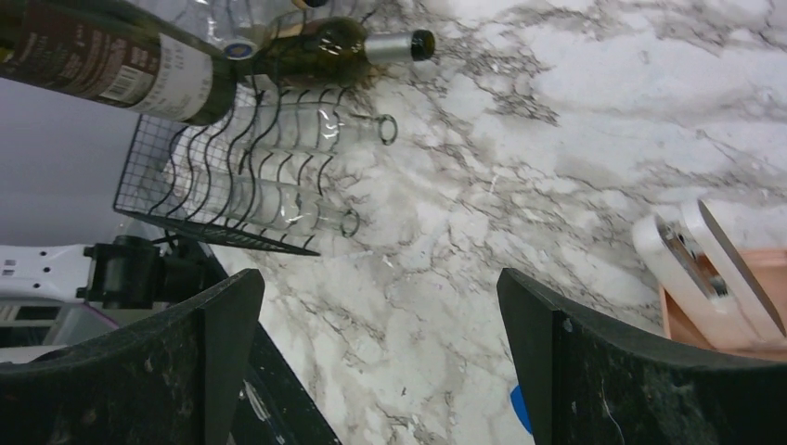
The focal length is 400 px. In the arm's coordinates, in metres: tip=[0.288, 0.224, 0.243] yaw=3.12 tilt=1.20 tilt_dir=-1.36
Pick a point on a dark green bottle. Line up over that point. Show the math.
Dark green bottle: pixel (323, 57)
Spot straight below the gripper: (531, 308)
Offset right in the picture ≈ -0.176 m
Offset up in the picture ≈ 0.270 m
Picture right, in the arm's axes = (cos(yaw), sin(yaw)) = (cos(3.12), sin(3.12)) = (-1.000, 0.022)
Picture up, in the arm's axes = (-sin(yaw), cos(yaw)) = (-0.022, -1.000)
Move = offset right · picture right + offset up · picture up = -0.176 · (-1.000, 0.022) + 0.270 · (-0.022, -1.000) = (0.170, -0.274) m
Target = tip + move = (0.288, 0.224) + (0.170, -0.274) = (0.458, -0.050) m
Distance to move = √(0.170² + (-0.274)²) = 0.322 m
Already lined up (within 0.02 m)? 0.322 ≥ 0.02, so no
